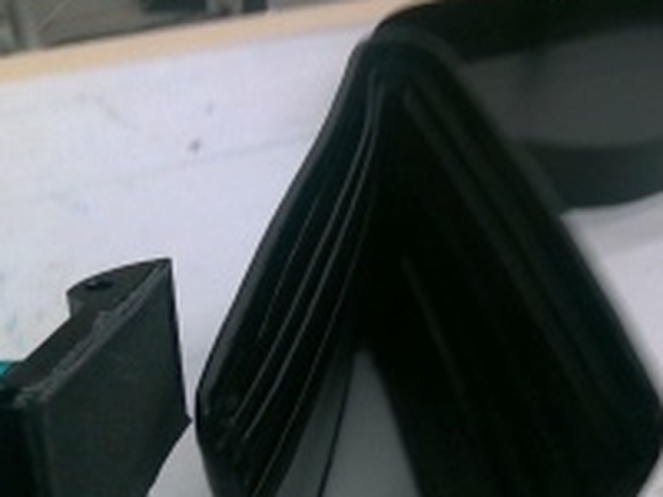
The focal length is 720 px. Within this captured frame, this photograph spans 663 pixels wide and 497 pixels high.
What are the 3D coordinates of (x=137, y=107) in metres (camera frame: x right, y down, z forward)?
(-0.087, -0.063, 0.340)

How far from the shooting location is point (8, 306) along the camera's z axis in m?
0.23

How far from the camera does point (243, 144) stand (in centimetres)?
31.7

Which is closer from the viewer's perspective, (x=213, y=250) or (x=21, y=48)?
(x=213, y=250)

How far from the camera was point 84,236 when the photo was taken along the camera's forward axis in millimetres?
264

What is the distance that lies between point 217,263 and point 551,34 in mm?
268

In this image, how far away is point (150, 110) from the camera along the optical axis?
338mm

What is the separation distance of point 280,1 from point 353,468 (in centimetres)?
212.9

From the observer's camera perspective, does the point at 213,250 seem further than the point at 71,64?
No

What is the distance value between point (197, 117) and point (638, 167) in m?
0.19

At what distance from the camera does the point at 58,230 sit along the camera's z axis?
0.27m

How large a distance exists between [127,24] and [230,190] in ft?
6.04

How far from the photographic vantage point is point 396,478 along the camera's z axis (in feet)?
0.59

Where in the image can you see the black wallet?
(429,395)

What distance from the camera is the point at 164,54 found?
38.5 cm

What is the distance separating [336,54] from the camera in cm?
39.5

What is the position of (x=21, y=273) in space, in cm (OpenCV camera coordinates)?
(-10.3, 0.9, 24.7)

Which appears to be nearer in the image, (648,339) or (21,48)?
(648,339)
